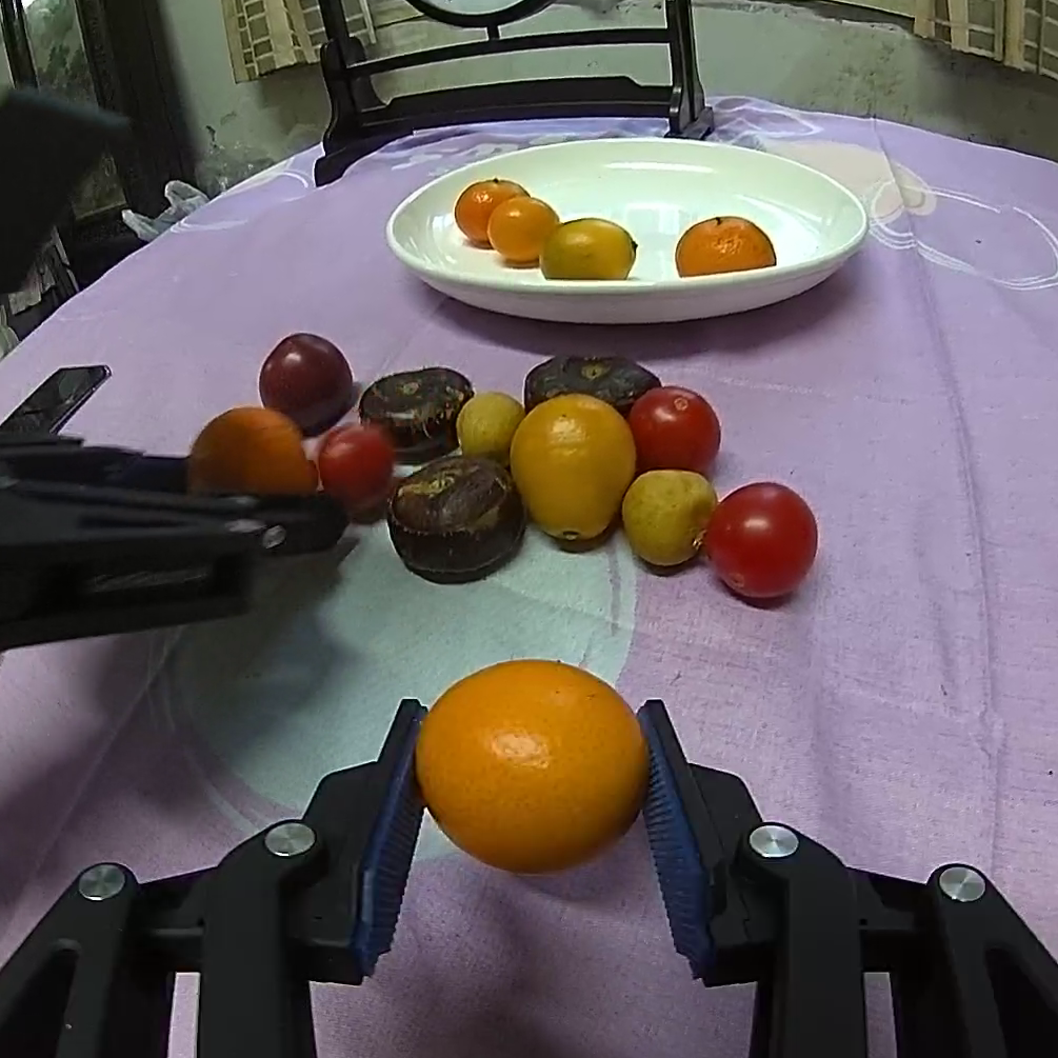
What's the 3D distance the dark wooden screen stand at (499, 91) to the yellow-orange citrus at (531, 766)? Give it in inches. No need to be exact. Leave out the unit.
24
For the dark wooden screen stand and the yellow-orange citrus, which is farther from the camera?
dark wooden screen stand
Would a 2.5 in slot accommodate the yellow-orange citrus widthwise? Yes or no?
yes
